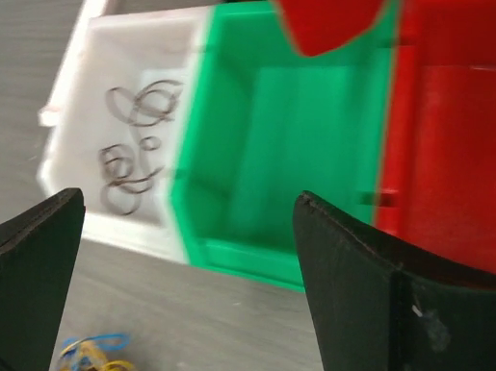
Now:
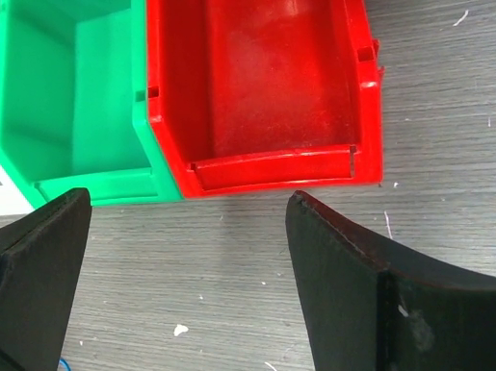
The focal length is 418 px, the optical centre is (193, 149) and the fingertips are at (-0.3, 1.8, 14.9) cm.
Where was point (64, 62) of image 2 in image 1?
[238, 104]
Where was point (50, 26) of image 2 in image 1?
[239, 68]
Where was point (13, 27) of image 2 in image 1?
[215, 70]
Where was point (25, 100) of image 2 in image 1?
[209, 150]
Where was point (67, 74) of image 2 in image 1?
[240, 118]
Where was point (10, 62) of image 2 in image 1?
[204, 108]
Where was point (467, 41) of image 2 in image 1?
out of view
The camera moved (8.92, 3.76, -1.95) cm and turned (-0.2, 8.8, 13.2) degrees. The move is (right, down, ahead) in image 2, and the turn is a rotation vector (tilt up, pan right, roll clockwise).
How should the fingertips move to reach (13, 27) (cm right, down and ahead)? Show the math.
In image 1: (215, 70)
Lens distortion: small
With the camera's turn undone = (215, 70) rotated by (0.2, -8.8, -13.2) degrees = (132, 72)
Parallax in x = 132 - 13 = 119 px
Pixels from centre = 132 - 193 = -61 px
Depth = (focal length * move right - pixels from centre * move ahead) / parallax = (418 * 8.92 - (-61) * (-1.95)) / 119 = (3728.56 - 118.95) / 119 = 3609.61 / 119 = 30.3 cm
Right of the camera: about -13.2 cm
Down from the camera: about -8.9 cm
From the fingertips = (right, down, depth) - fingertips = (-13.2, -8.9, 30.3) - (-0.3, 1.8, 14.9) = (-12.9, -10.7, 15.4) cm
Between the fingers? no
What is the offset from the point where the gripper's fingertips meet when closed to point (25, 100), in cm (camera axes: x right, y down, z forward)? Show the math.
In image 1: (209, 150)
Lens distortion: small
With the camera's turn undone = (209, 150) rotated by (0.2, -8.8, -13.2) degrees = (145, 152)
Parallax in x = 145 - 25 = 120 px
Pixels from centre = 145 - 193 = -48 px
Depth = (focal length * move right - pixels from centre * move ahead) / parallax = (418 * 8.92 - (-48) * (-1.95)) / 120 = (3728.56 - 93.6) / 120 = 3634.96 / 120 = 30.3 cm
Right of the camera = (x - centre x) * depth / focal length = (25 - 193) * 30.3 / 418 = -12.2 cm
Down from the camera = (y - centre y) * depth / focal length = (100 - 149) * 30.3 / 418 = -3.6 cm
From the fingertips = (right, down, depth) - fingertips = (-12.2, -3.6, 30.3) - (-0.3, 1.8, 14.9) = (-11.9, -5.4, 15.4) cm
Between the fingers? no
